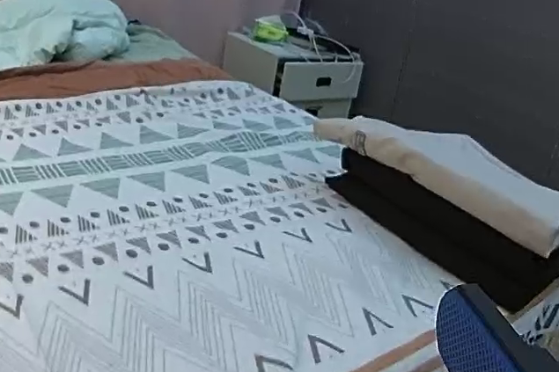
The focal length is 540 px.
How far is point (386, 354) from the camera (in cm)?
55.6
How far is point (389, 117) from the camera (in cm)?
206.9
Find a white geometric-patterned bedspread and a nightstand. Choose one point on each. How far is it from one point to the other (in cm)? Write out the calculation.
White geometric-patterned bedspread: at (191, 310), depth ≈ 59.9 cm
Nightstand: at (323, 83), depth ≈ 206.4 cm
Gap across the image ≈ 60.8 cm
Depth gap = 206.4 - 59.9 = 146.5 cm
Distance = sqrt(gap across the image^2 + depth gap^2) = sqrt(60.8^2 + 146.5^2) = 158.6 cm
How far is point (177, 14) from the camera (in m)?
2.144
